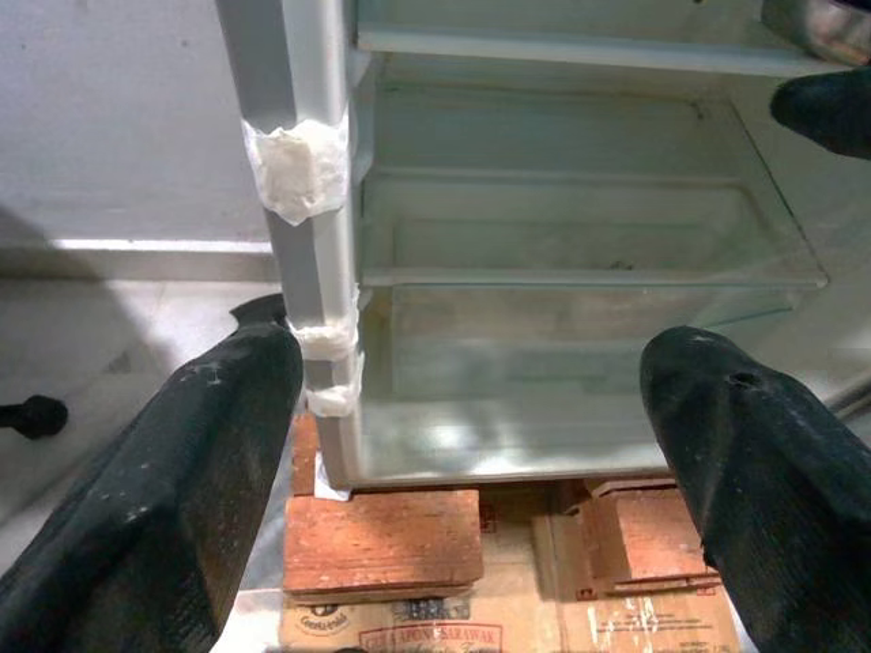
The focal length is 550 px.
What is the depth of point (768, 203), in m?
0.50
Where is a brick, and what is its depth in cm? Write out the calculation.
Pixel: (383, 538)
Opposite edges: (284, 548), (483, 545)
Size in the image = √((483 - 284)² + (548 - 545)²) = 199 px
True size ≈ 20.3 cm
Depth = focal length · true size / size in the image = 550 · 20.3 / 199 = 56.1 cm
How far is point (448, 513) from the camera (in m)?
0.58
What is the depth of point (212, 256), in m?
0.86
